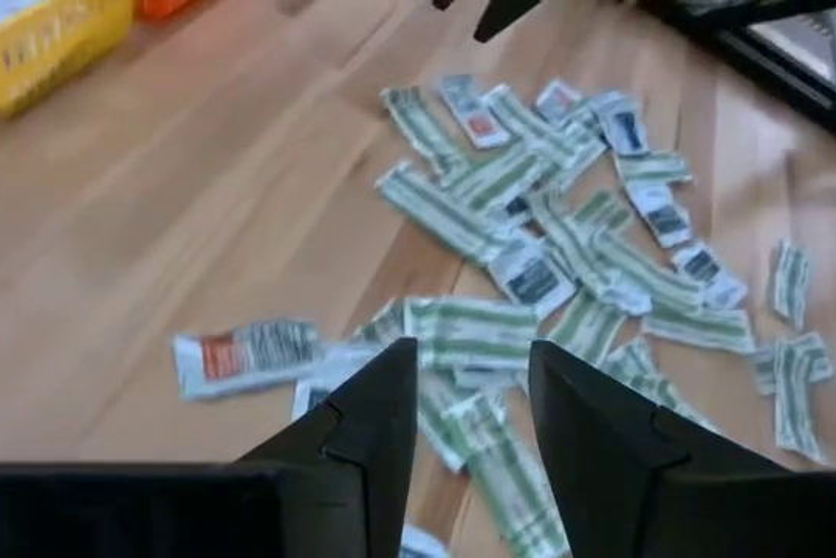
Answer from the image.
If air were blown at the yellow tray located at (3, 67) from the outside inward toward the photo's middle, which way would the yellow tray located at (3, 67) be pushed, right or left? Right
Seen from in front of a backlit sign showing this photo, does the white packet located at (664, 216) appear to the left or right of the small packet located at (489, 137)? Right
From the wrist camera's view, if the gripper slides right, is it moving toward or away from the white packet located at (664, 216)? Toward
